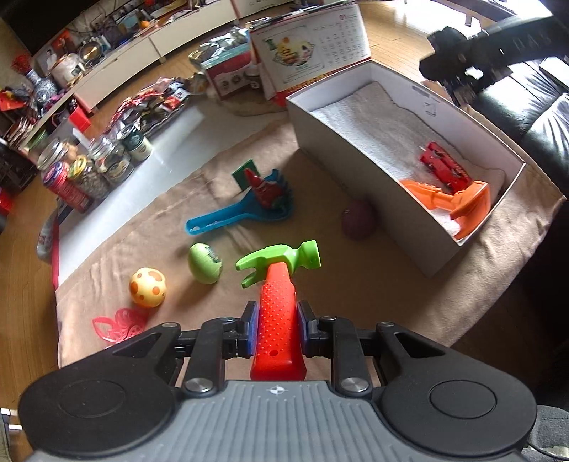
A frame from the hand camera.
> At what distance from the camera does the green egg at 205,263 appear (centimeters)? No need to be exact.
36 centimeters.
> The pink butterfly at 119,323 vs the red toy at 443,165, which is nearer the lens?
The red toy.
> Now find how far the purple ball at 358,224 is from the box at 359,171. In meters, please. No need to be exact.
0.07 meters.
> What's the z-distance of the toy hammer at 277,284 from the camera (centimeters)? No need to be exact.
16 centimeters.
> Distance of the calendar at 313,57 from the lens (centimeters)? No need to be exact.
40 centimeters.
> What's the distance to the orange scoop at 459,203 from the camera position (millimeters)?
234 millimeters.
